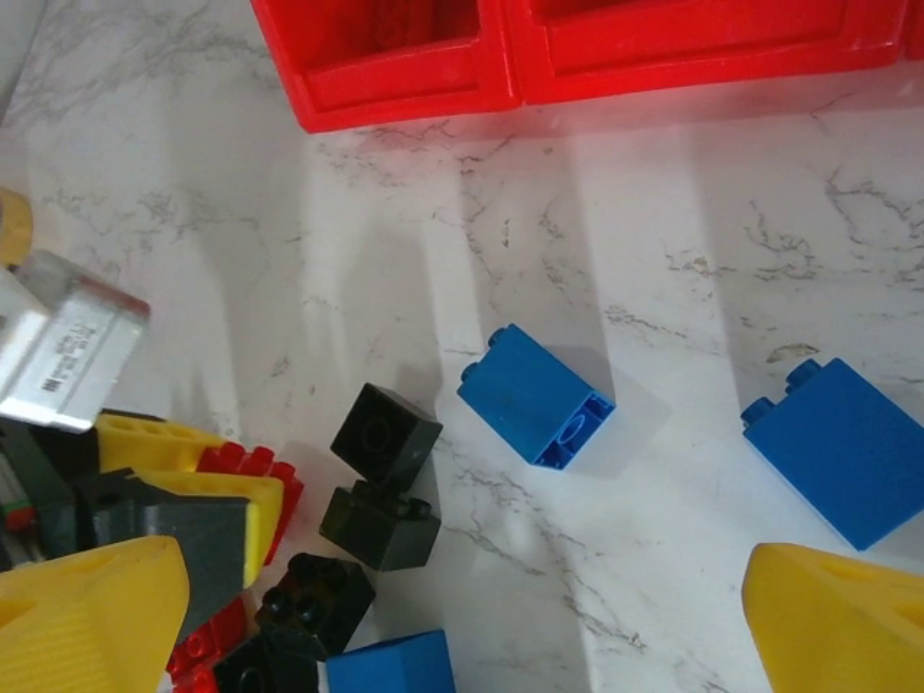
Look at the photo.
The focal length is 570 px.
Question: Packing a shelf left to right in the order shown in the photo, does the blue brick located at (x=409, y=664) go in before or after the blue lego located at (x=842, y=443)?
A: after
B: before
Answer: B: before

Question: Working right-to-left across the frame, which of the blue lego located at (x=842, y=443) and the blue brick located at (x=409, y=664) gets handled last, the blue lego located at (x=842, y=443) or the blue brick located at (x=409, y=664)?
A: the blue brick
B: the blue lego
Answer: A: the blue brick

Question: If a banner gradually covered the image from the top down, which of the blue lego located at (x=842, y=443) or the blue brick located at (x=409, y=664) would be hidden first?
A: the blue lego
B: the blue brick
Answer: A: the blue lego

